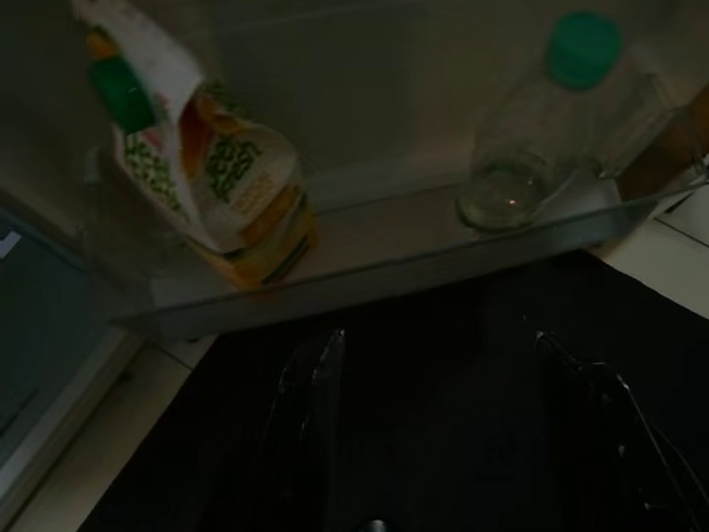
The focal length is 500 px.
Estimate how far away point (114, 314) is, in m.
0.31
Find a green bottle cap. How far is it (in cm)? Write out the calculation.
Position in the image: (586, 46)
Edges: (552, 35), (612, 65)
Size in the image = sqrt((612 - 552)^2 + (65 - 35)^2) = 67 px
Physical size ≈ 2.8 cm
Depth = focal length * physical size / size in the image = 500 * 2.8 / 67 = 20.9 cm
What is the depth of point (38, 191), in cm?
26.1
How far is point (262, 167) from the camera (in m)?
0.26
